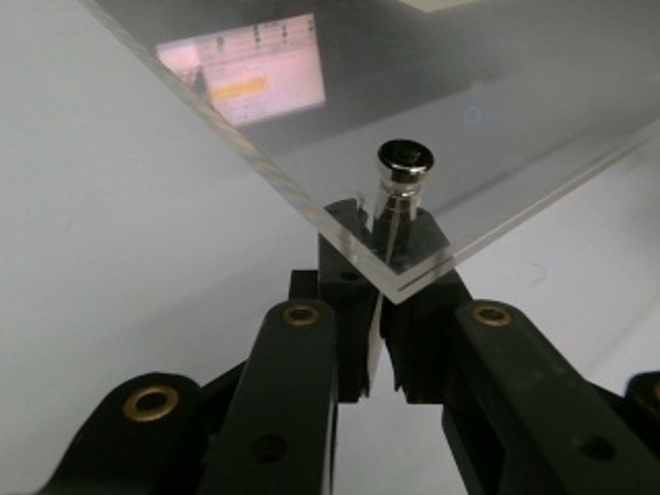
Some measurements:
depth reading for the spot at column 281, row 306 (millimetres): 79
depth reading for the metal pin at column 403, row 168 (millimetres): 82
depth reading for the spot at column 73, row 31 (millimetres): 200
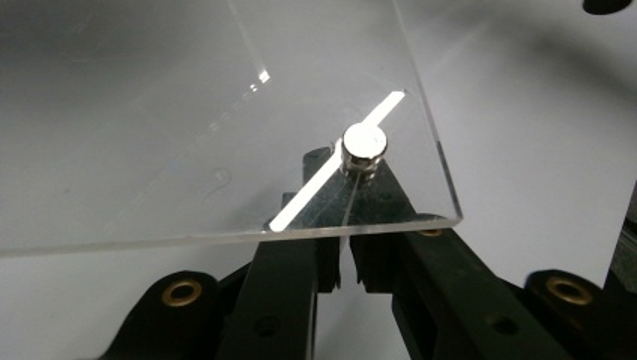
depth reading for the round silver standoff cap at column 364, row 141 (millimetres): 84
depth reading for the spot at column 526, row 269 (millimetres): 136
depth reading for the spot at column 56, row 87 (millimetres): 130
